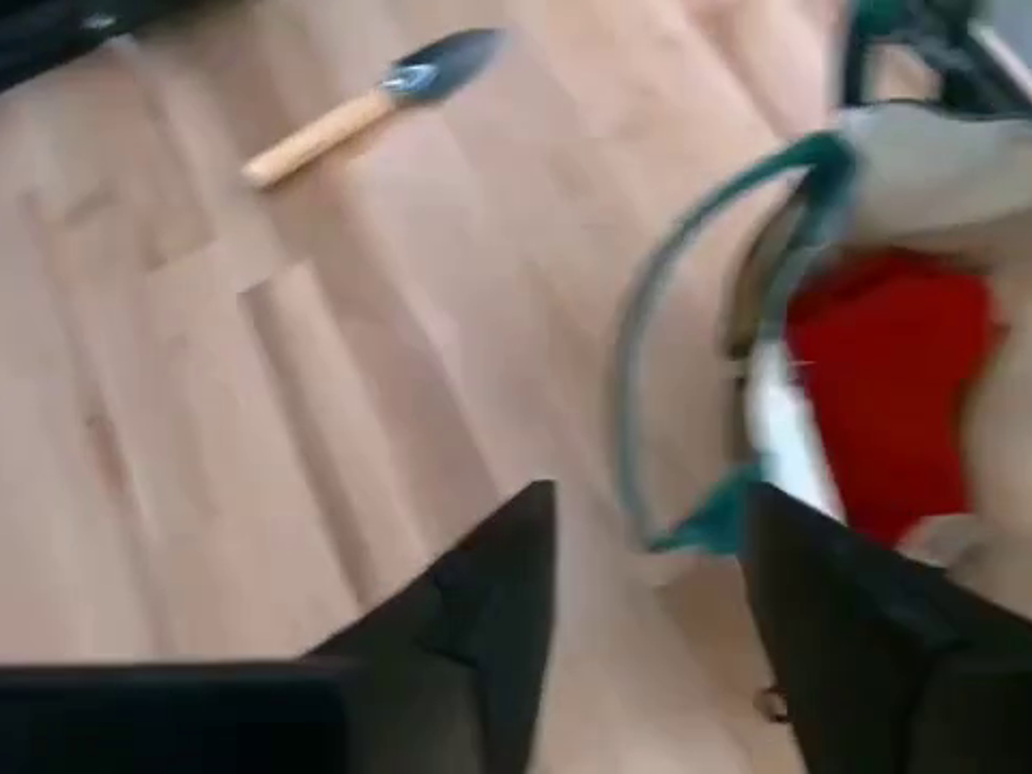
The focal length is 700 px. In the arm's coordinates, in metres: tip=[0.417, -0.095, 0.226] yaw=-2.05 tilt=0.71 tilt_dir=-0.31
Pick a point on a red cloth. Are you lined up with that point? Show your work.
Red cloth: at (886, 388)
Where the gripper would land if lowered straight down: (690, 592)
Gap right in the image ~ 0.083 m
Gap up in the image ~ 0.075 m
Image right, in the arm's axes = (cos(yaw), sin(yaw)) = (cos(-2.05), sin(-2.05)) = (-0.461, -0.887)
Image up, in the arm's axes = (-sin(yaw), cos(yaw)) = (0.887, -0.461)
Move = gap right * image right + gap up * image up = 0.083 * (-0.461, -0.887) + 0.075 * (0.887, -0.461) = (0.028, -0.108) m
New position = tip + move = (0.417, -0.095) + (0.028, -0.108) = (0.445, -0.203) m
Length of the move = sqrt(0.028**2 + (-0.108)**2) = 0.112 m
Lined up (within 0.02 m)? 0.112 >= 0.02, so no
